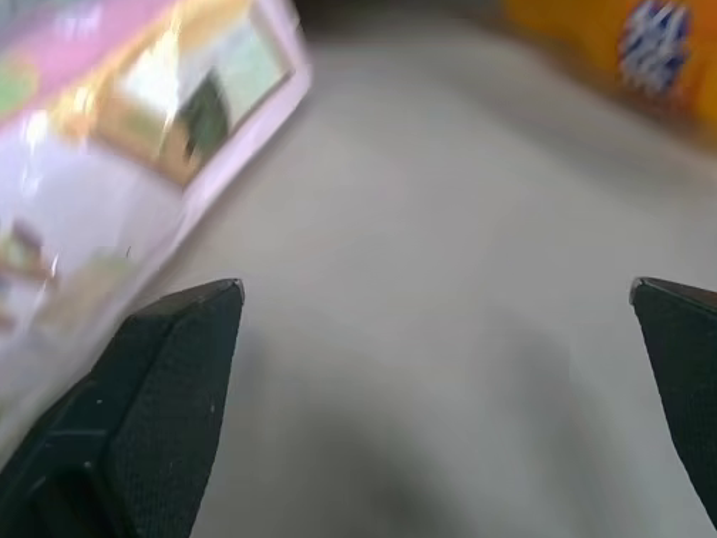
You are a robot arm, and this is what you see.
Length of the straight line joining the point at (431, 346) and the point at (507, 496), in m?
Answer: ~0.038 meters
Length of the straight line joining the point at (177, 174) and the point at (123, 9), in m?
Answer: ~0.042 meters
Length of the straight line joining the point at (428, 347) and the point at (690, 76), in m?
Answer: ~0.128 meters
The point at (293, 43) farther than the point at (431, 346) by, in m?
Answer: ~0.042 meters
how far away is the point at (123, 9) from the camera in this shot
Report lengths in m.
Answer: ~0.140 meters
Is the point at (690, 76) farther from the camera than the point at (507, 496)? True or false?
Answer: True
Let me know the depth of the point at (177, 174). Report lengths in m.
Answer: ~0.146 meters
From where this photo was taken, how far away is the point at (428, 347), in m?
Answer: ~0.134 meters
